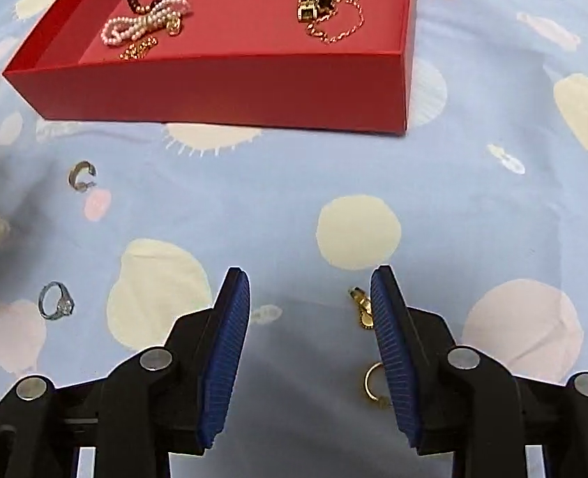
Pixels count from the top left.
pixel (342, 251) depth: 0.17 m.
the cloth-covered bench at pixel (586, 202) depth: 0.15 m.
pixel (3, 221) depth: 0.22 m.
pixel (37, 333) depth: 0.19 m.
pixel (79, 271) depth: 0.20 m.
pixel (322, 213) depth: 0.18 m.
